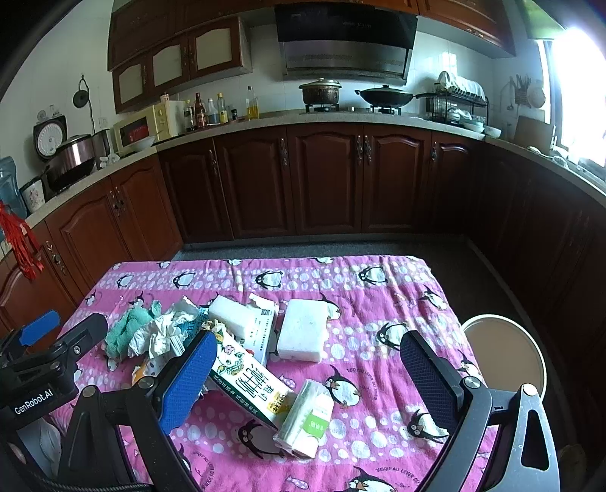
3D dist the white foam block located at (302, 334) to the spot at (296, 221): 1142 millimeters.
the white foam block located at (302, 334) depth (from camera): 295 millimeters.
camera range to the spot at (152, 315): 332 millimeters.
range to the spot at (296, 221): 1375 millimeters.
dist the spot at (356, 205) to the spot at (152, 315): 1201 millimeters.
